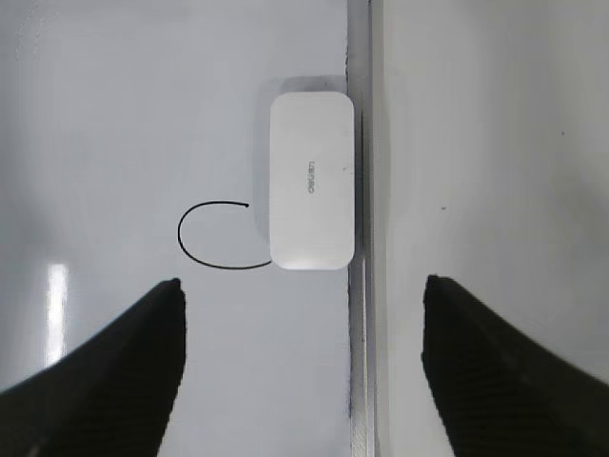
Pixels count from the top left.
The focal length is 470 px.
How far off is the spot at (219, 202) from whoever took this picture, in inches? 14 inches
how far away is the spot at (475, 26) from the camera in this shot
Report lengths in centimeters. 36 centimeters
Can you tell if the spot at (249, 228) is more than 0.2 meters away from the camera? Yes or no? yes
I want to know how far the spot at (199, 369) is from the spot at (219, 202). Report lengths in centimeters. 13 centimeters
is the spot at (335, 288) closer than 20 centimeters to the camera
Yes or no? no
